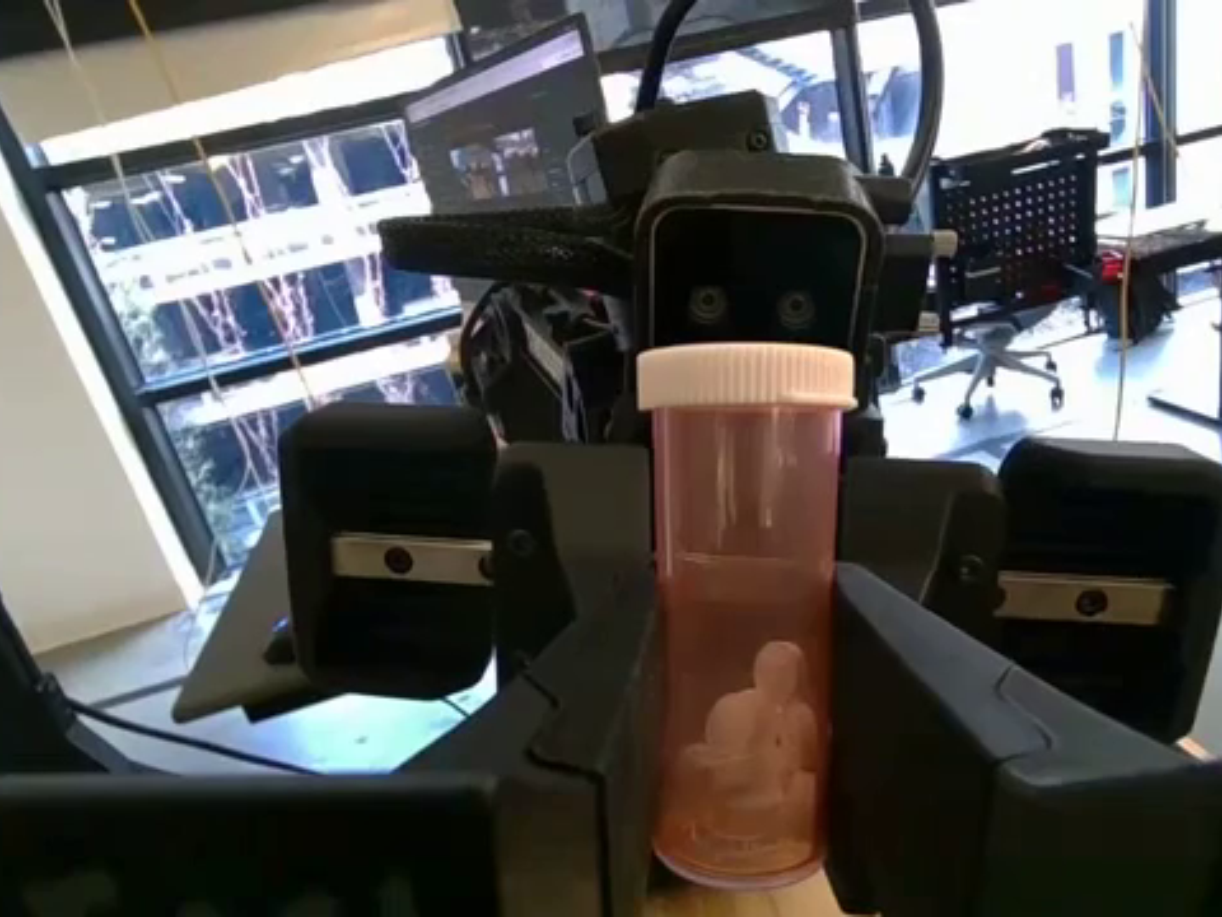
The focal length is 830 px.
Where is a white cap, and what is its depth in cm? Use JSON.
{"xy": [696, 373], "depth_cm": 9.3}
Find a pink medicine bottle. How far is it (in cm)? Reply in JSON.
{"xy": [747, 403], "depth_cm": 9.2}
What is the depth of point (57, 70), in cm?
276.3
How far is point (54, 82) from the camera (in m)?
2.77
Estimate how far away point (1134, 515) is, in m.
0.18
